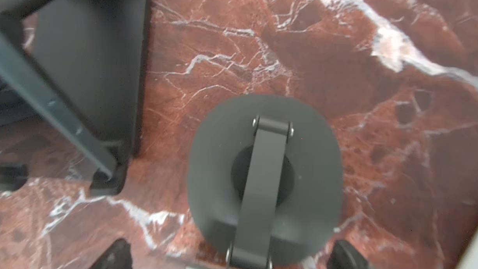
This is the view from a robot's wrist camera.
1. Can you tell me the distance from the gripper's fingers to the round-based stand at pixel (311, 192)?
Around 0.064 metres
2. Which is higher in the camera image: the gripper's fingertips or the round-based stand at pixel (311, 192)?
The round-based stand at pixel (311, 192)
